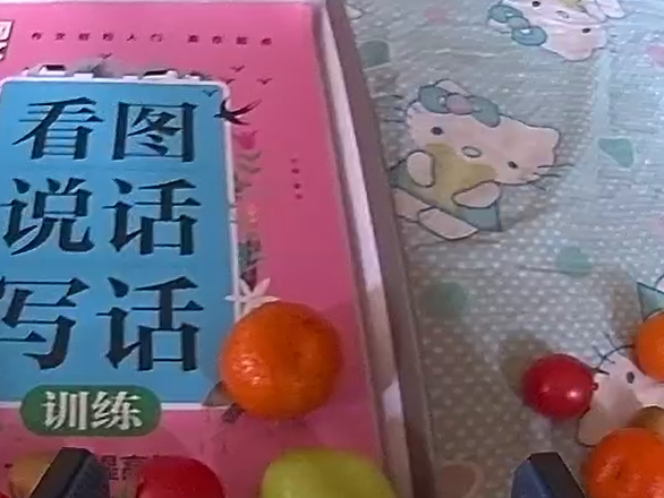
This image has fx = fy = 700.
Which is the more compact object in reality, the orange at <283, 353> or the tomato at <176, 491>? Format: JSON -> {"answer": "tomato"}
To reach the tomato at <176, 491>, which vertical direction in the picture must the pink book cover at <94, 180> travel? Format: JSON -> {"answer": "down"}
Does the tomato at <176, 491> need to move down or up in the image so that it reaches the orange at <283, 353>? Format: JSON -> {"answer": "up"}
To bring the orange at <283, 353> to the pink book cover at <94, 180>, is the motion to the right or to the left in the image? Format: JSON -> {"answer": "left"}
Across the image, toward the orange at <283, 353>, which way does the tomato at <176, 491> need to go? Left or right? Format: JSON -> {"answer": "right"}
